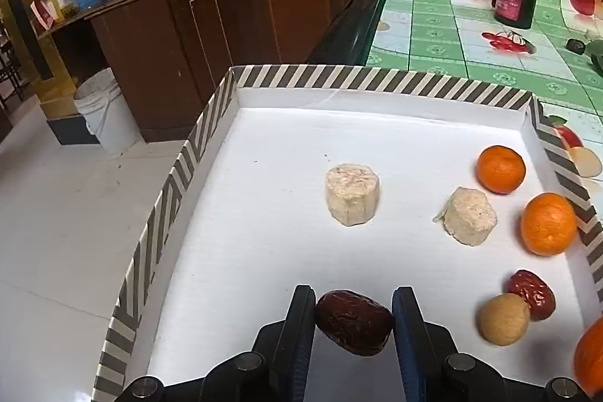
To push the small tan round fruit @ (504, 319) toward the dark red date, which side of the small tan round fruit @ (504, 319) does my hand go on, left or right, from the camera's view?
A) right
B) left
A) right
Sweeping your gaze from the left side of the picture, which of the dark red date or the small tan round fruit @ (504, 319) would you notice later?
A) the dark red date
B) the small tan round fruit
B) the small tan round fruit
